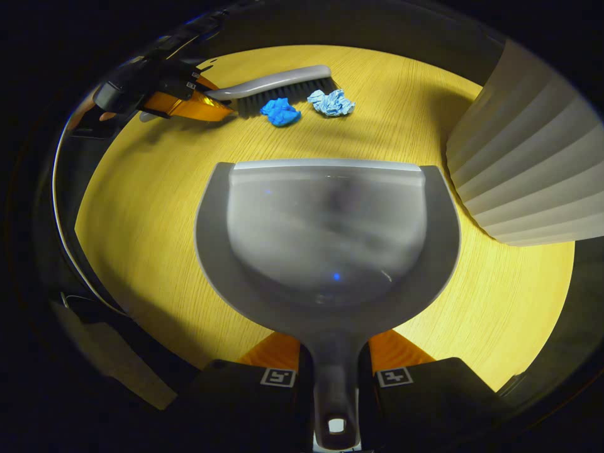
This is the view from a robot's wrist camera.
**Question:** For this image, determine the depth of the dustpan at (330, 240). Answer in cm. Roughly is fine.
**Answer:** Roughly 16 cm from the viewpoint.

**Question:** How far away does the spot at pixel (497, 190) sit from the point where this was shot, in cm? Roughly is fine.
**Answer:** Looks like 10 cm.

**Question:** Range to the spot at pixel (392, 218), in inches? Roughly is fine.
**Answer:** It's about 6 in away.

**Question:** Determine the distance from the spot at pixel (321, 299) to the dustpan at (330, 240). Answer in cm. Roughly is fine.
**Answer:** approx 5 cm

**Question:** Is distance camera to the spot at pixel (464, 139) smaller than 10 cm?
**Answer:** no

